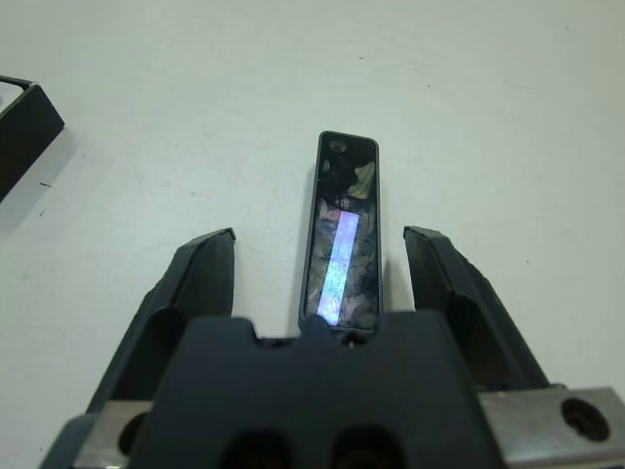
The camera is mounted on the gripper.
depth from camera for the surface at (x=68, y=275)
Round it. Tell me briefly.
About 5 in.
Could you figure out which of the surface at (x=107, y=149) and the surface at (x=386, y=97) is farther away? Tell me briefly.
The surface at (x=386, y=97), by depth.
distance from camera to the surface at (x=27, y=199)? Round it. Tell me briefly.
5 in, roughly.
